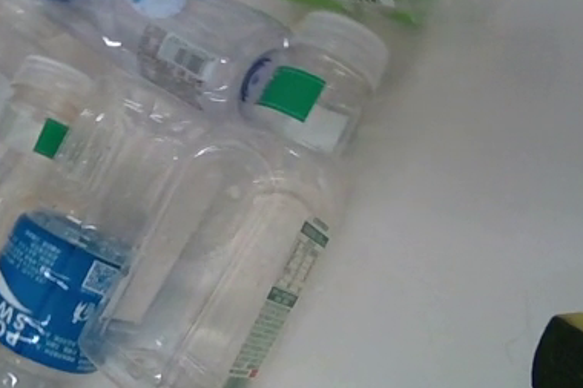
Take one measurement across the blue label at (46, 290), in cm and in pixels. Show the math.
Actual size ≈ 5.6 cm
Edge pixels: (29, 359), (65, 219)
Size in the image = sqrt((65 - 29)^2 + (359 - 219)^2) = 145 px
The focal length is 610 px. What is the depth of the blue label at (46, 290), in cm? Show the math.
Distance from the camera = focal length * actual size / size in the image = 610 * 5.6 / 145 = 23.6 cm
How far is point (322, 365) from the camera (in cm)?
23.7
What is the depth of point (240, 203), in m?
0.221
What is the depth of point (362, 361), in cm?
23.1
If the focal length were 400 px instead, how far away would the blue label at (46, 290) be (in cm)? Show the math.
Distance from the camera = focal length * actual size / size in the image = 400 * 5.6 / 145 = 15.4 cm
